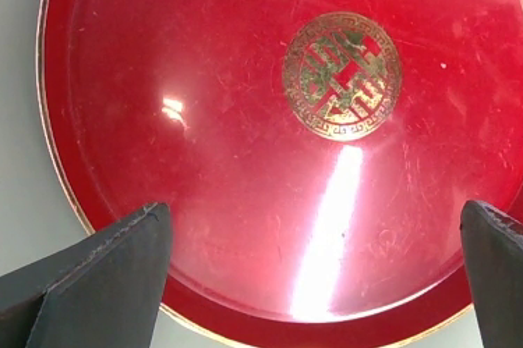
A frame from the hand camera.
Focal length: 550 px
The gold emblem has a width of 2.7 inches.
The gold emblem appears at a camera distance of 11.8 inches.
